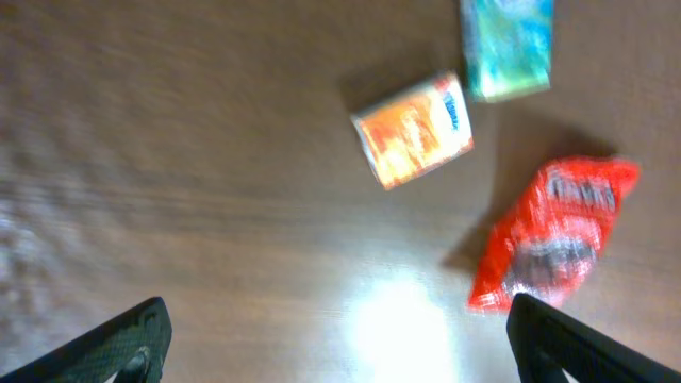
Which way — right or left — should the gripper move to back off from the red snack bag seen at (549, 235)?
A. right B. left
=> B
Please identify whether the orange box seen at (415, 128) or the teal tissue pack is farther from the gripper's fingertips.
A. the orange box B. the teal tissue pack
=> B
